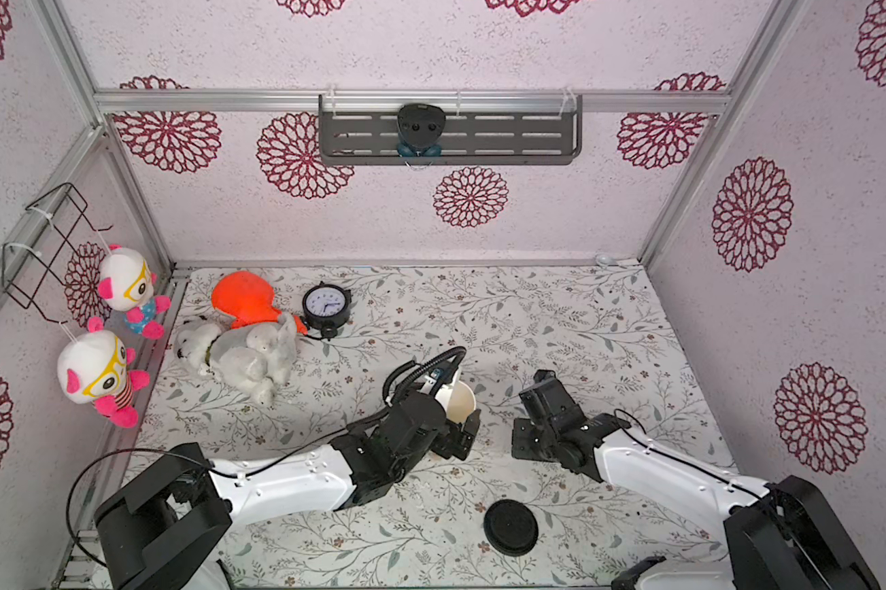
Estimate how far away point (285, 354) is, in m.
0.99
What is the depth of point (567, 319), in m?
1.14
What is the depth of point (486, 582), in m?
0.80
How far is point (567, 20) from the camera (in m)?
0.86
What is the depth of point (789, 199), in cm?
85.1
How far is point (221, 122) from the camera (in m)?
0.99
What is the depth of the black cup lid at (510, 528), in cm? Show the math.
Edges: (482, 528), (538, 528)
True size ≈ 9.3 cm
Size in the image = 538 - 482 = 56 px
Focal length ≈ 510 px
Depth = focal length · true size / size in the image = 510 · 9.3 / 56 = 84.7 cm
